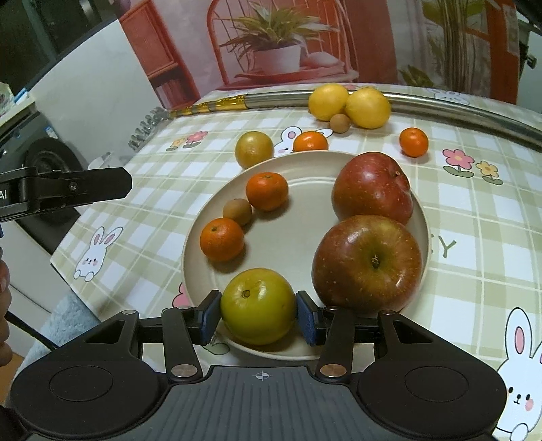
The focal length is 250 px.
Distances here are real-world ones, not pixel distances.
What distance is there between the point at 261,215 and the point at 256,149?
80 mm

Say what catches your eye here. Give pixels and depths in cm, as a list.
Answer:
- small brown fruit [237,212]: 22.4 cm
- yellow-green fruit [257,305]: 12.6 cm
- large red apple [367,260]: 11.9 cm
- beige plate [297,234]: 21.5 cm

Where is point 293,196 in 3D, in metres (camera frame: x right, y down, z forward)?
(0.033, -0.040, 0.243)

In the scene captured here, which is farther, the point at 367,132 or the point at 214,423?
the point at 367,132

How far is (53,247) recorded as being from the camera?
95.8cm

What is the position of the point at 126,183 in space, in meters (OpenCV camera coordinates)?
(-0.082, -0.033, 0.139)

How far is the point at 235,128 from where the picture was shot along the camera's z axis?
1.311 ft

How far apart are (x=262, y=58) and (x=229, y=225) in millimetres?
657

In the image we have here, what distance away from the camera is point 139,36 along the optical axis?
0.60m

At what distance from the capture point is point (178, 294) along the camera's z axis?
0.720 ft

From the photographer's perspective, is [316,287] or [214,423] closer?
[214,423]

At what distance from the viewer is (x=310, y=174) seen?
0.817 feet

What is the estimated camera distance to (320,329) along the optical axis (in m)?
0.10

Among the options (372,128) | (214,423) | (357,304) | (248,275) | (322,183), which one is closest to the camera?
(214,423)

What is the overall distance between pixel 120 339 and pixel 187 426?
0.131 feet

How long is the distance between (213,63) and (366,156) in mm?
742

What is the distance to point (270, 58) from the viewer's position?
1.978 feet

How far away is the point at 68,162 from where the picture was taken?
1.10 meters
